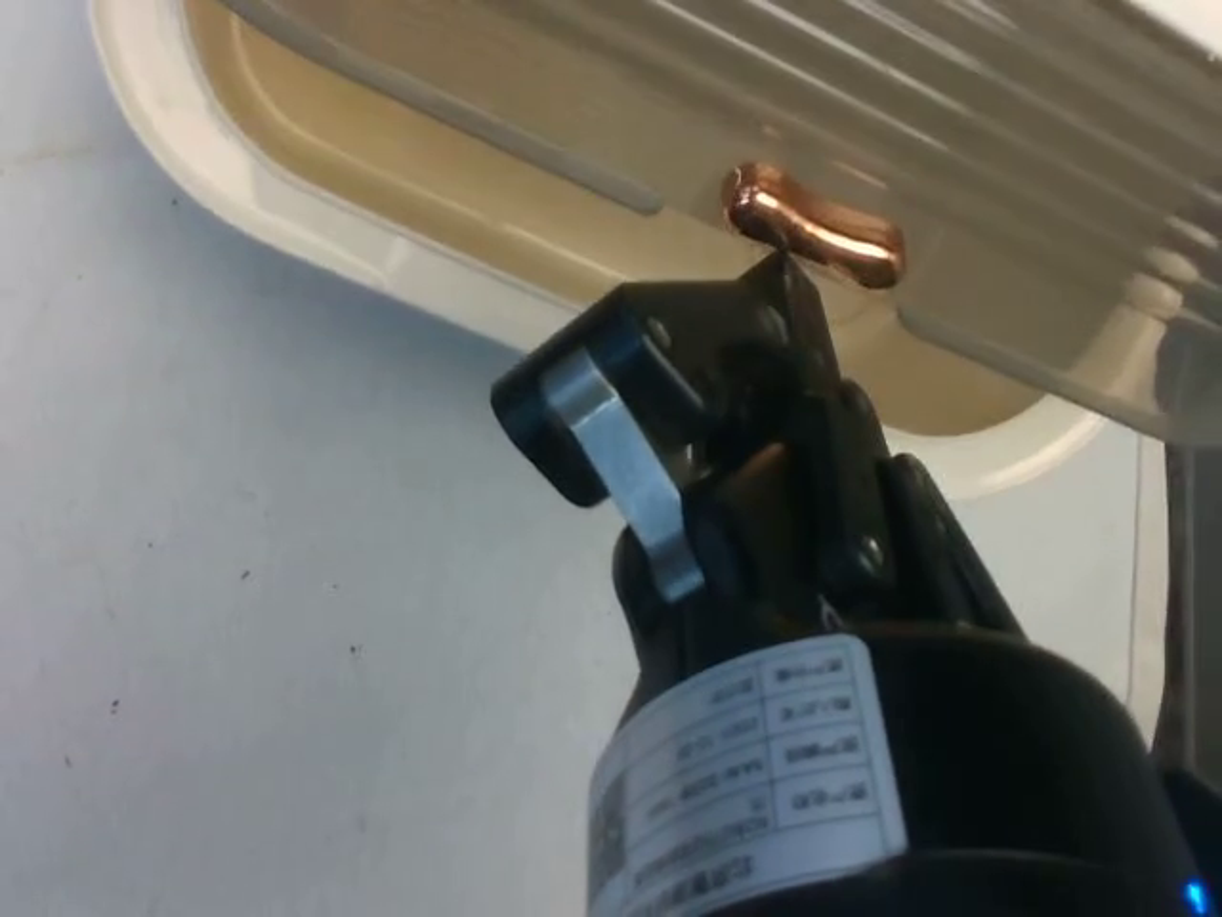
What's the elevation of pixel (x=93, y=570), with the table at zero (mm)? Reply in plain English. Measured up from the table, pixel (x=93, y=570) is at 0 millimeters.
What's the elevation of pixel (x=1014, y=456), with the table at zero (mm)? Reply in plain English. Pixel (x=1014, y=456) is 149 millimeters above the table.
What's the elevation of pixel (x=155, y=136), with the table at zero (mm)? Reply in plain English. Measured up from the table, pixel (x=155, y=136) is at 146 millimeters.
